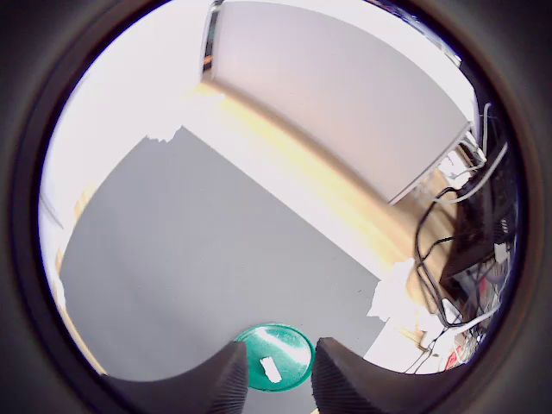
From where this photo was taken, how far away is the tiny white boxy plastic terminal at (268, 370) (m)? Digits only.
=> 0.177
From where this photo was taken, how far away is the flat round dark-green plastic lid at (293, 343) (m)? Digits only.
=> 0.204
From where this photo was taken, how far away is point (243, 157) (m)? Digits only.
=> 0.277
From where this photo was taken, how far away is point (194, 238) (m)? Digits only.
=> 0.233
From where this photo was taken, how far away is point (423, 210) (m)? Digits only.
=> 0.299
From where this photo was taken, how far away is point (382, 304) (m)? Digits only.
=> 0.235
